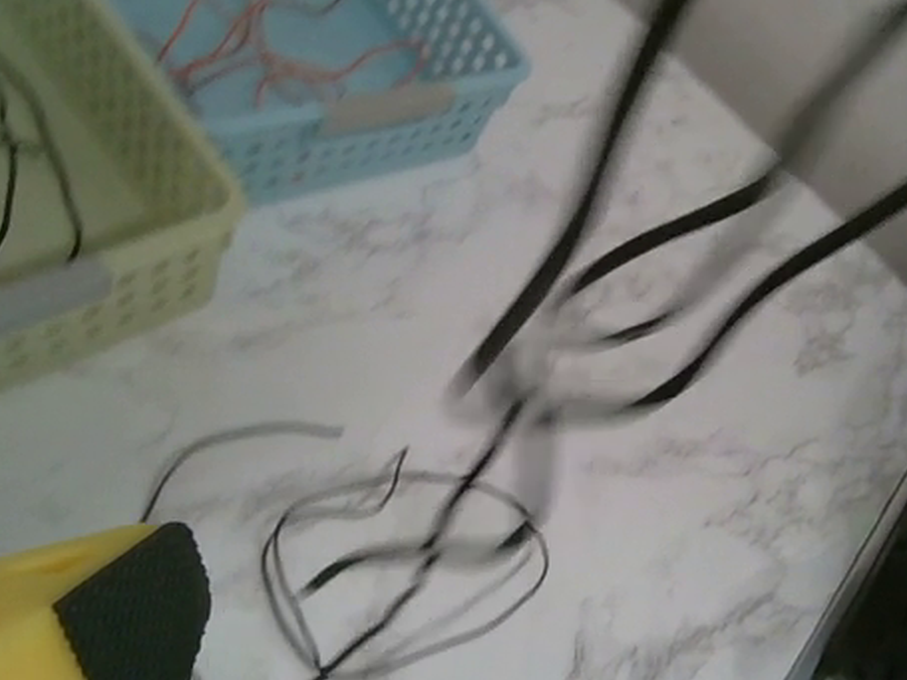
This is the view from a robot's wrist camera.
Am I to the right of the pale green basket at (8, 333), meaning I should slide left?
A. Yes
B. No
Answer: A. Yes
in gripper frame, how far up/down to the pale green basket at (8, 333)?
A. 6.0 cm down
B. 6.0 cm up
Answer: A. 6.0 cm down
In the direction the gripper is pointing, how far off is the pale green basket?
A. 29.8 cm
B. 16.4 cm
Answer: B. 16.4 cm
